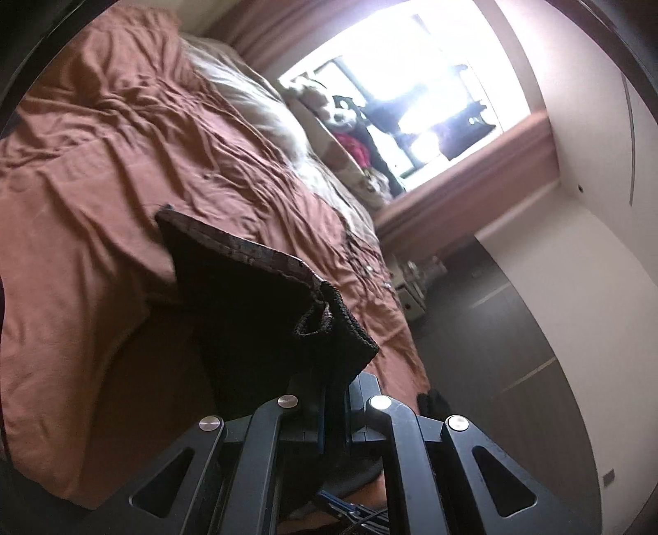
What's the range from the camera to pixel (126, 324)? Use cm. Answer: About 19.9 centimetres
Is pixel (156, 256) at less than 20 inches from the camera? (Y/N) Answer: Y
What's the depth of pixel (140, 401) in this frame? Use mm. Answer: About 178 millimetres
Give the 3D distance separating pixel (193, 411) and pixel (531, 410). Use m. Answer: About 1.629 metres
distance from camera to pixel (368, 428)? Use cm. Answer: About 7.2 centimetres
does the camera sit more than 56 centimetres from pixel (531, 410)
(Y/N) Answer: Y
